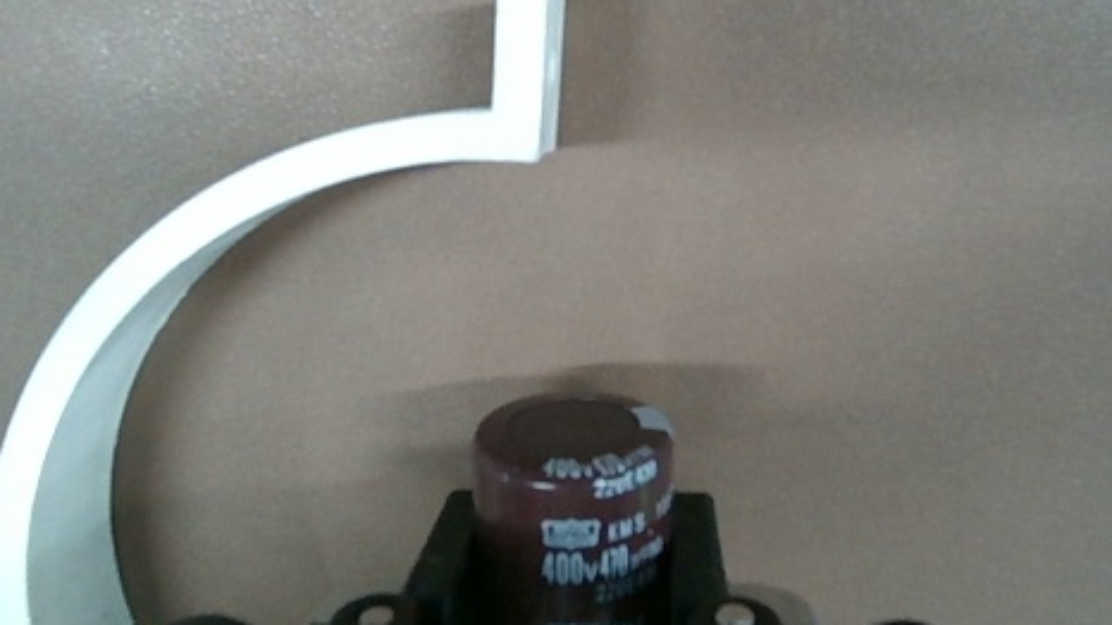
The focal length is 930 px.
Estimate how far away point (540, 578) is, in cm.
13.2
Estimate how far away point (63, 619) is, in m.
0.15
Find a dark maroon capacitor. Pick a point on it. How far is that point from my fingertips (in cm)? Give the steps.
Where the fingertips would meet: at (577, 579), depth ≈ 16.4 cm
Dark maroon capacitor: at (571, 471), depth ≈ 12.9 cm
Ahead = object depth - fingertip depth = 12.9 - 16.4 = -3.5 cm
Right of the fingertips ≈ 0.1 cm
Down from the fingertips ≈ -2.8 cm
Straight-line distance = √(ahead² + right² + down²) = √((-3.5)² + 0.1² + (-2.8)²) = 4.5 cm
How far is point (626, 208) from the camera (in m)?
0.16
